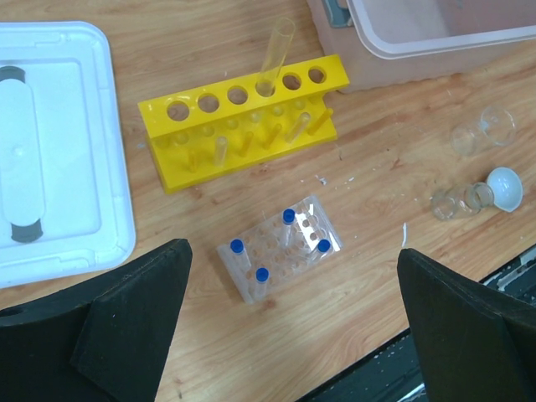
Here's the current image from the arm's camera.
Q: Taking min over x of the image's centre point and the white lid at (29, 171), which would be picked, the object or the centre?
A: The object.
Q: Would rotating the camera to the left push the white lid further from the centre of view?
A: No.
